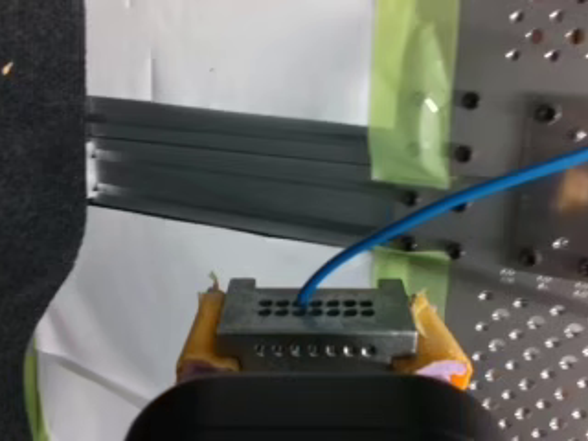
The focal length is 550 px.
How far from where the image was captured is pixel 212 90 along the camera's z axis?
40.9 cm

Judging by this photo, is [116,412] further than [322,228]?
Yes

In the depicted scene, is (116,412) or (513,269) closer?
(513,269)

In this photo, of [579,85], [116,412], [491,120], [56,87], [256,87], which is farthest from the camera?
[116,412]

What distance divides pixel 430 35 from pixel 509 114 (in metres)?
0.064

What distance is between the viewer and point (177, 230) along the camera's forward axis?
0.454 meters

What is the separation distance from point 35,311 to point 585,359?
0.482 m

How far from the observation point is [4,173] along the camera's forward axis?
1.493ft

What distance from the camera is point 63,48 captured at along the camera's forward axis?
464mm

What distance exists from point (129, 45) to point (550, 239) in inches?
13.46

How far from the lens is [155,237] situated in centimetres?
47.0

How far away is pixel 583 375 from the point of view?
0.312 meters

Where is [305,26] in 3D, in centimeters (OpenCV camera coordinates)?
(0.8, -12.5, 36.1)

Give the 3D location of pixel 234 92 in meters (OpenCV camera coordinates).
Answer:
(-0.042, -0.091, 0.398)

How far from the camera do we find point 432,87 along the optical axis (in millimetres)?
324

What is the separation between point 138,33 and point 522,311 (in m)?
0.344

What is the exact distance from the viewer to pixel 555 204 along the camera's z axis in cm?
30.1

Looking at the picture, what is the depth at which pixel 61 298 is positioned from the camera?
55.6cm

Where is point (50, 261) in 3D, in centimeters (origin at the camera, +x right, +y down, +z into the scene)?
(-22.1, 3.8, 51.0)

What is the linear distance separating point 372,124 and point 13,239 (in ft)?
1.056

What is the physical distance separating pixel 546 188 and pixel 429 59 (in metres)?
0.099

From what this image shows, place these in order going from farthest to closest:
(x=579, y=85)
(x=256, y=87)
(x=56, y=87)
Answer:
(x=56, y=87), (x=256, y=87), (x=579, y=85)

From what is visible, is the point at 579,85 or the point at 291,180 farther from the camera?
the point at 291,180
